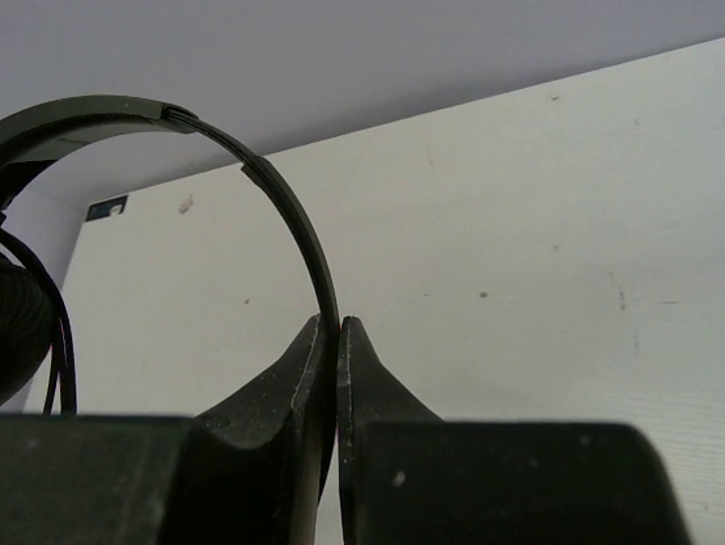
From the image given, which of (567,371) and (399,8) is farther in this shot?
(399,8)

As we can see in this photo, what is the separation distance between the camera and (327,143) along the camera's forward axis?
0.632 m

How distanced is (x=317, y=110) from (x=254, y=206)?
0.483 ft

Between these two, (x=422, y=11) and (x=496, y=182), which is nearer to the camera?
(x=422, y=11)

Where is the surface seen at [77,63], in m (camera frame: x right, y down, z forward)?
(-0.319, -0.234, 0.565)

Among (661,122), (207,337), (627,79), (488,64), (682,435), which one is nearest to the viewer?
(682,435)

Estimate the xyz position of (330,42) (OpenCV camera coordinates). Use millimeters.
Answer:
(-32, -226, 503)

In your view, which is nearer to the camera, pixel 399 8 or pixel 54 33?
pixel 399 8

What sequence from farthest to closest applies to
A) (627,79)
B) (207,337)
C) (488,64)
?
(207,337)
(488,64)
(627,79)

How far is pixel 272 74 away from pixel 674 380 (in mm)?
473

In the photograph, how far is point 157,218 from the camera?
765 mm

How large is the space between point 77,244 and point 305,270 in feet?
1.669

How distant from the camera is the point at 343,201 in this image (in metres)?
0.586

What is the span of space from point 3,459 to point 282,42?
0.539 m

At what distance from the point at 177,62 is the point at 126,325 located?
0.365 m

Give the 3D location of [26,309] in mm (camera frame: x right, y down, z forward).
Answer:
(-108, 12, 162)

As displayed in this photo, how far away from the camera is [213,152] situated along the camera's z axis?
713 mm

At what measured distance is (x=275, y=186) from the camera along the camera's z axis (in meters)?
0.126

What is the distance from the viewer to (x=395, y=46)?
49.9cm

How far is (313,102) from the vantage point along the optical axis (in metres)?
0.595

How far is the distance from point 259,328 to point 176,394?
14.0 cm

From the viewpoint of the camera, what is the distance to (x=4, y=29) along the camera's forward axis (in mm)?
525

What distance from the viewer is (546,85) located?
0.504m
